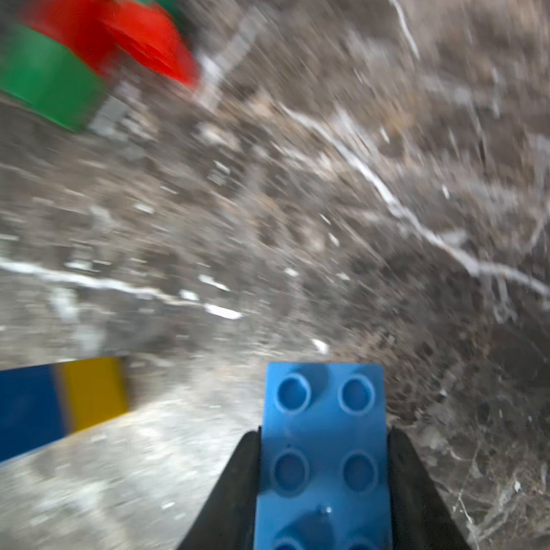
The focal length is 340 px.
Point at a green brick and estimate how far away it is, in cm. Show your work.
Location: (38, 73)
Endpoints: (30, 107), (67, 48)
Apparent size = √((67 - 30)² + (107 - 48)²) = 70 px
Actual size ≈ 3.9 cm
Depth = focal length · actual size / apparent size = 340 · 3.9 / 70 = 18.9 cm
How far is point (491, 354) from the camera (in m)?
0.17
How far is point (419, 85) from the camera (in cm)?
20.4
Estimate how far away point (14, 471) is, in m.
0.20
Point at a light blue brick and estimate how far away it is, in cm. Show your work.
Location: (324, 504)
Endpoints: (260, 456), (386, 456)
Apparent size = 386 - 260 = 126 px
Actual size ≈ 3.0 cm
Depth = focal length · actual size / apparent size = 340 · 3.0 / 126 = 8.1 cm
